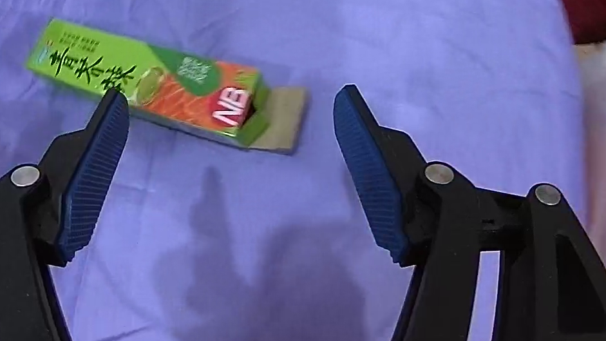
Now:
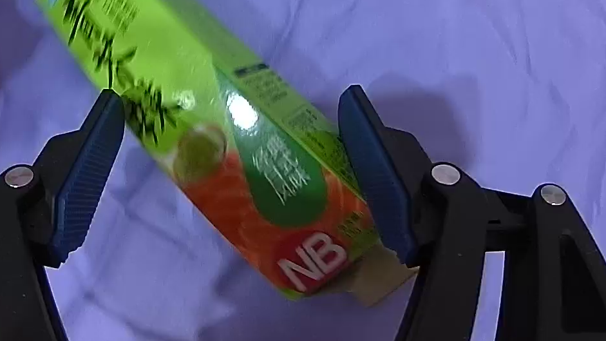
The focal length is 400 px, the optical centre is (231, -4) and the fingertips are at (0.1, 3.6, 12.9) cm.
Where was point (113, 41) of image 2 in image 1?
[87, 60]
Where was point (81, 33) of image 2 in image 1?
[65, 65]
